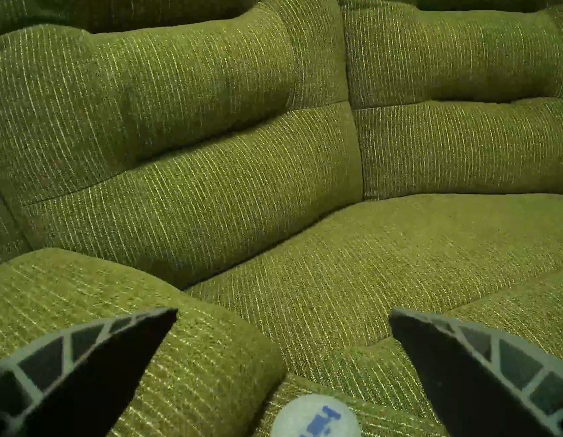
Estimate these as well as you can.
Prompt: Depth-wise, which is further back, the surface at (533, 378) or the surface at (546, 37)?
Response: The surface at (546, 37).

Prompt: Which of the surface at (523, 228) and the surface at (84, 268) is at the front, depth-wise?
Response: The surface at (84, 268) is nearer.

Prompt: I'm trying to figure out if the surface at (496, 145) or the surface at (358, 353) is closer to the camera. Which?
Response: Looks like the surface at (358, 353).

